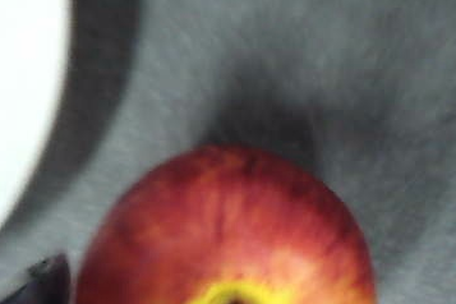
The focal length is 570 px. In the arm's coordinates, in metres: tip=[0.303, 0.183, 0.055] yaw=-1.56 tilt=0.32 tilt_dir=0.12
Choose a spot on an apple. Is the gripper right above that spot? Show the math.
Apple: at (226, 294)
Going straight down, the gripper lands at: (271, 270)
Gap right in the picture ≈ -0.009 m
Gap up in the picture ≈ -0.001 m
Picture right, in the arm's axes = (cos(yaw), sin(yaw)) = (cos(-1.56), sin(-1.56)) = (0.011, -1.000)
Picture up, in the arm's axes = (-sin(yaw), cos(yaw)) = (1.000, 0.011)
Move = gap right × picture right + gap up × picture up = -0.009 × (0.011, -1.000) + (-0.001) × (1.000, 0.011) = (-0.001, 0.009) m
Target = tip + move = (0.303, 0.183) + (-0.001, 0.009) = (0.302, 0.192) m
Length of the move = √((-0.001)² + 0.009²) = 0.009 m
Lined up (within 0.02 m)? 0.009 < 0.02, so yes
